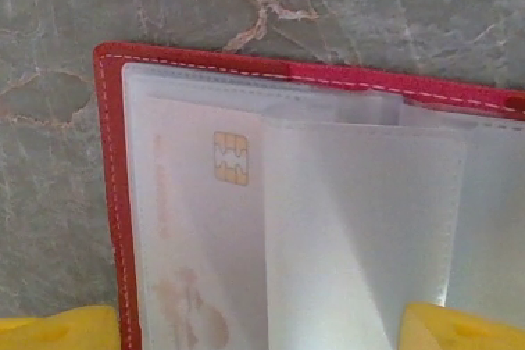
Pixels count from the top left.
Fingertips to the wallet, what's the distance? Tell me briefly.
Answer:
Estimated at 2.3 cm.
